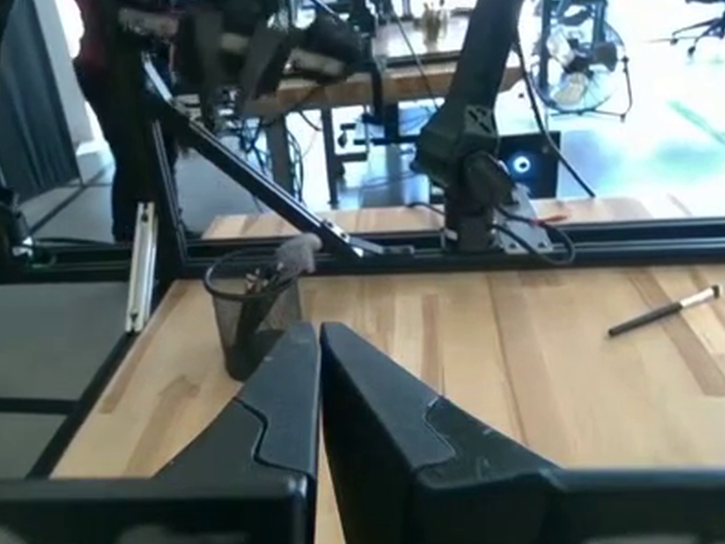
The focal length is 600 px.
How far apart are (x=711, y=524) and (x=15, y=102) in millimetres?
3637

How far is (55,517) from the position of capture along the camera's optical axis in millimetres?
32

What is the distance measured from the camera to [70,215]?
9.953 feet

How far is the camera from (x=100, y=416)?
52.2 cm

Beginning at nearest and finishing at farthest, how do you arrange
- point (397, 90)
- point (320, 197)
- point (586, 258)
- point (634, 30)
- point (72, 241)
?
point (586, 258) < point (72, 241) < point (397, 90) < point (320, 197) < point (634, 30)

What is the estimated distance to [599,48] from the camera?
3.808 meters

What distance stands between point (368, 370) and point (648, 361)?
1.741 feet

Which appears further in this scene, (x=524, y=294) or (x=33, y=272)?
(x=33, y=272)

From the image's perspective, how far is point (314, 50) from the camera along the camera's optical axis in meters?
0.443

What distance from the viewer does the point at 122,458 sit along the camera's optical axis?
0.477 m

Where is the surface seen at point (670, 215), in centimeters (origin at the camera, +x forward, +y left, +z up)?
(76.8, -36.0, 6.8)

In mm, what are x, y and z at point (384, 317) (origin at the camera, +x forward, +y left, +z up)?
(637, -20, -46)

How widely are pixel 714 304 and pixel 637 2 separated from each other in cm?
437.2

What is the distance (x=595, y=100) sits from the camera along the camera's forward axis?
3.814 meters

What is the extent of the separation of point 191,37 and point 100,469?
34.7cm

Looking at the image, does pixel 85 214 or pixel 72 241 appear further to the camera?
pixel 85 214

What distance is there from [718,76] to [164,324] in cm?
465.9

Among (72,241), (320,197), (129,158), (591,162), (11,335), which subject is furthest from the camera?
(591,162)

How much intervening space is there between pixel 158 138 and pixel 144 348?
23.2cm

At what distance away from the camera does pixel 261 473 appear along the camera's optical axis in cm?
5.8

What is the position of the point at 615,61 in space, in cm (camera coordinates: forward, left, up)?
(384.8, -151.9, 128.4)

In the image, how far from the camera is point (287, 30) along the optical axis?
419mm
